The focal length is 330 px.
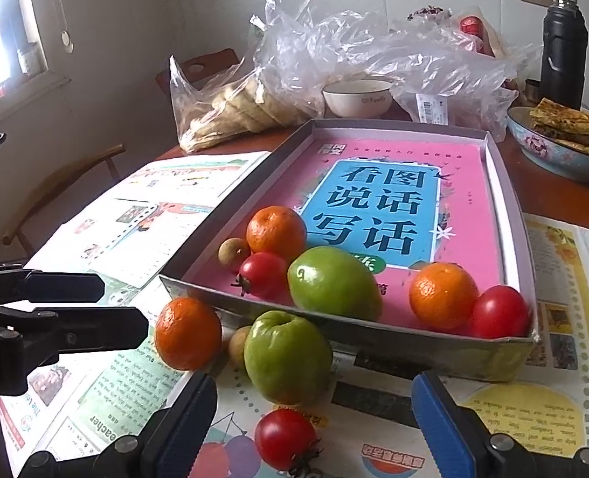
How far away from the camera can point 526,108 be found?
38.3cm

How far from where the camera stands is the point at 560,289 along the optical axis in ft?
0.598

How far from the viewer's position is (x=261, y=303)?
17.0 cm

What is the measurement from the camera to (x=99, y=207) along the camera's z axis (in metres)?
0.440

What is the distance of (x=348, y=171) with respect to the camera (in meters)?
0.343

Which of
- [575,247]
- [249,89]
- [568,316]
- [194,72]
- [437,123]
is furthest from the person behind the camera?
[194,72]

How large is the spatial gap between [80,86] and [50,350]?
3.780ft

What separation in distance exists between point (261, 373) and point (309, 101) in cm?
45.5

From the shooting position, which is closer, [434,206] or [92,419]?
[92,419]

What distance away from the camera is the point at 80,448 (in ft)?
0.479

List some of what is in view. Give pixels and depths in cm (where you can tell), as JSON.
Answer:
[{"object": "tall black thermos flask", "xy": [563, 55]}, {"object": "cherry tomato", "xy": [285, 438], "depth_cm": 12.3}]

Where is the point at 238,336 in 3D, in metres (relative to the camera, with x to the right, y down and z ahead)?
(-0.031, 0.053, 0.176)

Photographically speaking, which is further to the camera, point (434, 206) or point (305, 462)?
point (434, 206)

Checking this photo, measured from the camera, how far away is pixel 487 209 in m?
0.252

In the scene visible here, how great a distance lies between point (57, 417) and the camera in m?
0.166

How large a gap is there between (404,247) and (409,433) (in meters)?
0.134

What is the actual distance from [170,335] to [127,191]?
370 millimetres

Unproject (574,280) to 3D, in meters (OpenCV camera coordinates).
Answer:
(0.213, 0.023, 0.185)
